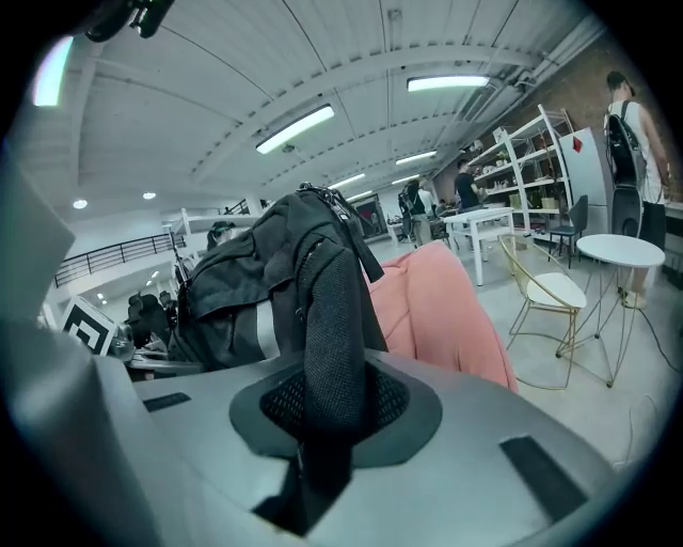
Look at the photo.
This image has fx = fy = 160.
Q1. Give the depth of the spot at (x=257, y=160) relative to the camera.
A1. Roughly 262.6 centimeters.

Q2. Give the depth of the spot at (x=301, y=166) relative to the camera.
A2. Roughly 351.3 centimeters.

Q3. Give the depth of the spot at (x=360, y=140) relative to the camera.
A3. Roughly 301.2 centimeters.

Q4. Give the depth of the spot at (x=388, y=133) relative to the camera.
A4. Roughly 288.5 centimeters.

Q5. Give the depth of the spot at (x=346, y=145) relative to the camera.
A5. Roughly 313.3 centimeters.

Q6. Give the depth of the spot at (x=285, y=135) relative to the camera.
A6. Roughly 173.5 centimeters.

